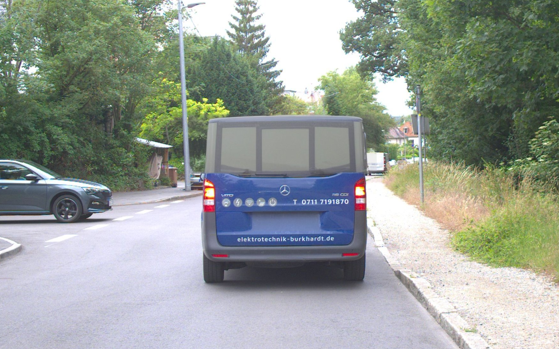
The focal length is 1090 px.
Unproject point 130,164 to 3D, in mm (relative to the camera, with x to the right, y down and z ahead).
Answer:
(-5724, -364, 41762)

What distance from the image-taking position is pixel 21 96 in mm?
36514

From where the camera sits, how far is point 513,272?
1316 centimetres

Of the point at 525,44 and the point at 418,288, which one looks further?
the point at 525,44

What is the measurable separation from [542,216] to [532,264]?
172 centimetres

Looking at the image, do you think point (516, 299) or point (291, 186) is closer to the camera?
point (516, 299)

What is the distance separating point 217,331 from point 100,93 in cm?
2875

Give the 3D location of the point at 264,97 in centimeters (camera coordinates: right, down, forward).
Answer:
(-93, -485, 6870)

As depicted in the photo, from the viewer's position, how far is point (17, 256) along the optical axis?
15936mm

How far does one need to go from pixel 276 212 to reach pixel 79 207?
13372 millimetres

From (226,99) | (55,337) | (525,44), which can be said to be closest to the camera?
(55,337)

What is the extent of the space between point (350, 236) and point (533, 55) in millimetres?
10327

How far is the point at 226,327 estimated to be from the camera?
31.2ft

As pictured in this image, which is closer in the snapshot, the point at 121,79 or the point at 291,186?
the point at 291,186

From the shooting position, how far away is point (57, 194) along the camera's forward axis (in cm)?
2416

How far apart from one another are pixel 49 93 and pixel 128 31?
3.48 m

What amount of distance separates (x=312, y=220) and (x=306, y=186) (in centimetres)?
40

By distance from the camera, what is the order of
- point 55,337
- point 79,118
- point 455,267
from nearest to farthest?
point 55,337, point 455,267, point 79,118

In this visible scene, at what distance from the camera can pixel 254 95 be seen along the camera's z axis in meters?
67.2

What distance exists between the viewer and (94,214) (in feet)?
80.2

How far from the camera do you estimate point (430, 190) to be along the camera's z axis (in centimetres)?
2790

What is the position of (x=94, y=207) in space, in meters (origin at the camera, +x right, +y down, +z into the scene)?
(-4.12, 0.74, 24.18)

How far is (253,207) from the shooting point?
1164 centimetres
